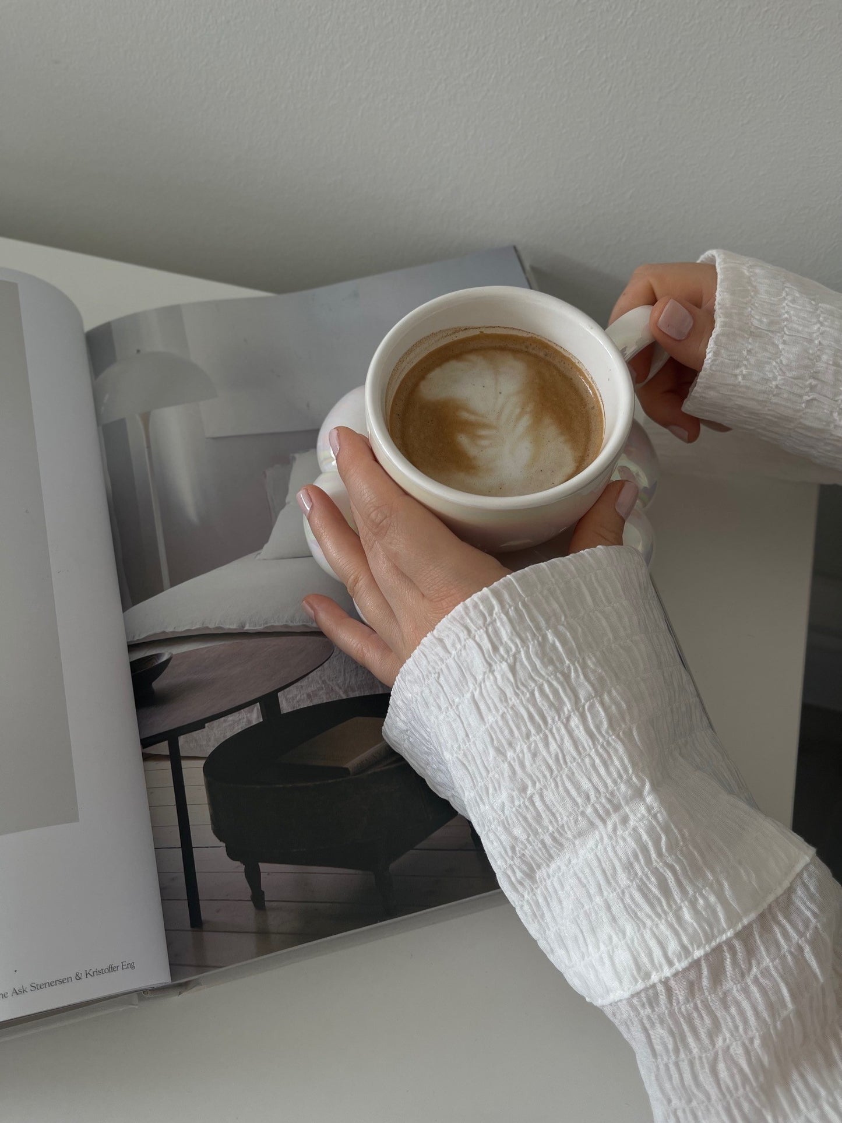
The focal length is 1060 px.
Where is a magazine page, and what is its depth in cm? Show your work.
Pixel: (250, 623)
Opposite edges: (233, 303), (290, 943)
Apparent span = √((290 - 233)² + (943 - 303)²) = 643 px
Physical span ≈ 25.0 cm
Depth = focal length × physical span / apparent span = 1060 × 25.0 / 643 = 41.2 cm
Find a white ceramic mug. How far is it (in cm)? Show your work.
Pixel: (466, 319)
Opposite edges: (318, 484), (651, 339)
Apparent span = √((651 - 318)² + (484 - 339)²) = 363 px
Physical span ≈ 12.0 cm
Depth = focal length × physical span / apparent span = 1060 × 12.0 / 363 = 35.0 cm
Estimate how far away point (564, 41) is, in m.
0.430
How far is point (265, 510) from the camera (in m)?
0.443
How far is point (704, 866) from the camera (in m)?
0.321
